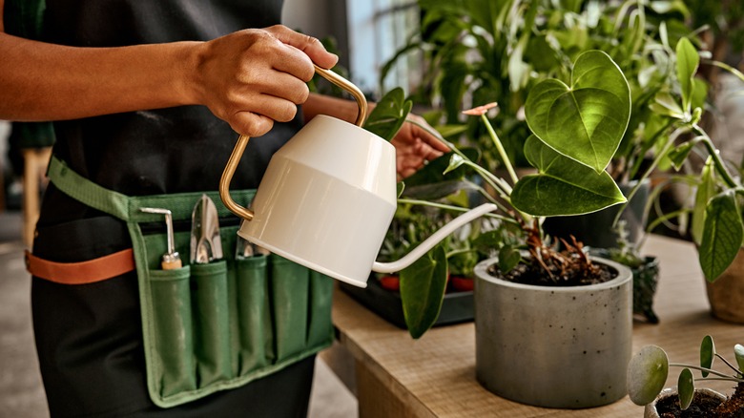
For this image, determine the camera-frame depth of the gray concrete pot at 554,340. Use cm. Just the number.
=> 99.4
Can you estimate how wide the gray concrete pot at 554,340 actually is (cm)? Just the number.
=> 14.7
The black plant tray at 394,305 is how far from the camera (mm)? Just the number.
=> 1263
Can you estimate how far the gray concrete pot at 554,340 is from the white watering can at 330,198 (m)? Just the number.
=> 0.276
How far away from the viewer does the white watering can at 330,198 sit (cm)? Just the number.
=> 86.8
